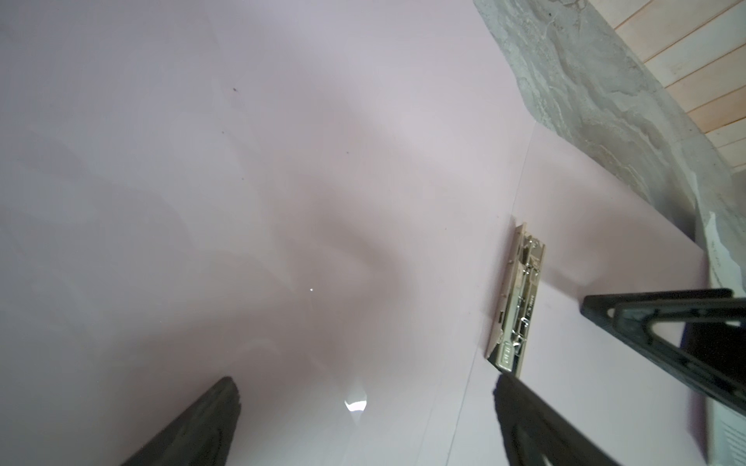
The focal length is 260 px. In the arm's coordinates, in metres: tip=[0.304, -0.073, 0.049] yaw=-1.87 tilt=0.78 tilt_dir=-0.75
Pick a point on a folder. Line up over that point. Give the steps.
Folder: at (283, 161)
Going straight down, the gripper lands at: (329, 367)
Gap right in the image ≈ -0.028 m
Gap up in the image ≈ 0.098 m
Image right, in the arm's axes = (cos(yaw), sin(yaw)) = (cos(-1.87), sin(-1.87)) = (-0.295, -0.956)
Image up, in the arm's axes = (-sin(yaw), cos(yaw)) = (0.956, -0.295)
Move = gap right * image right + gap up * image up = -0.028 * (-0.295, -0.956) + 0.098 * (0.956, -0.295) = (0.102, -0.002) m
Target = tip + move = (0.304, -0.073) + (0.102, -0.002) = (0.406, -0.075) m
Length of the move = sqrt(0.102^2 + (-0.002)^2) = 0.102 m
Lined up before moving (within 0.02 m)? 0.102 >= 0.02, so no
